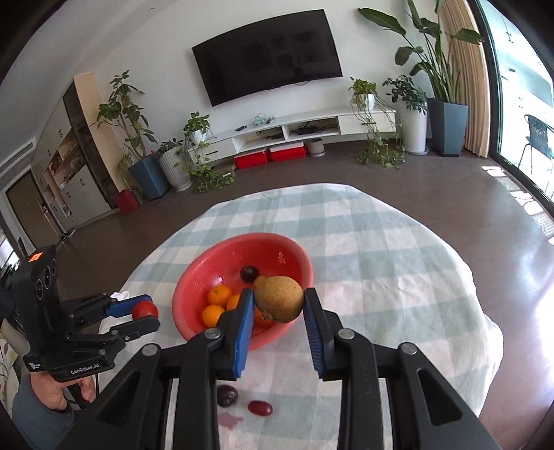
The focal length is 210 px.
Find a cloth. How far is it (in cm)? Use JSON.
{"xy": [381, 277], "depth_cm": 27.4}
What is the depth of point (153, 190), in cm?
219.9
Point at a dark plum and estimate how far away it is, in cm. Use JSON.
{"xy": [227, 395], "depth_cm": 18.3}
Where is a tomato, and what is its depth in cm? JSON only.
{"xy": [144, 309], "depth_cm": 17.9}
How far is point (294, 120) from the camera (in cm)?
166.8
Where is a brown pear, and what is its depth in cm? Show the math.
Pixel: (279, 303)
Opposite edges: (277, 322), (278, 275)
Apparent size = √((278 − 277)² + (322 − 275)²) = 47 px
Physical size ≈ 2.7 cm
Depth = focal length × physical size ÷ apparent size = 210 × 2.7 ÷ 47 = 12.1 cm
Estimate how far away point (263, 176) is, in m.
1.869
